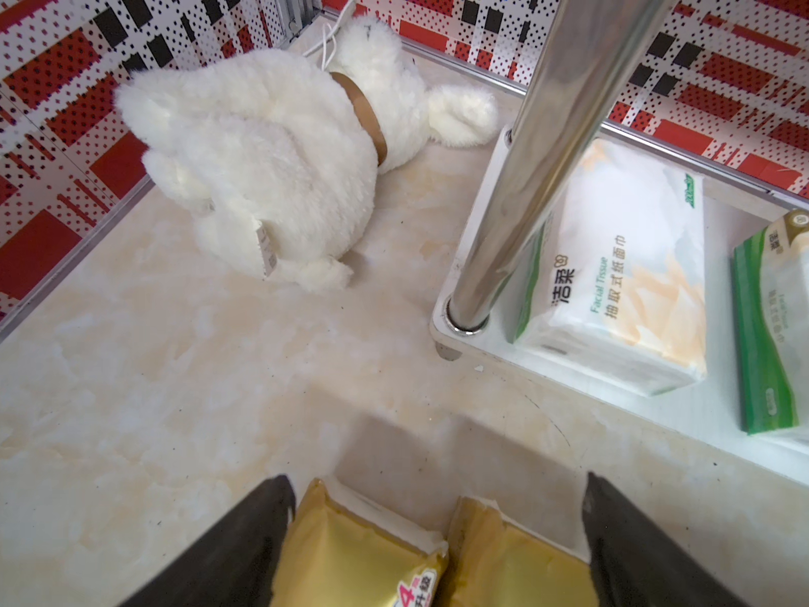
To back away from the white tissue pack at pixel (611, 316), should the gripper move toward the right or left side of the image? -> left
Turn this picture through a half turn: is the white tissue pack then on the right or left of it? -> left
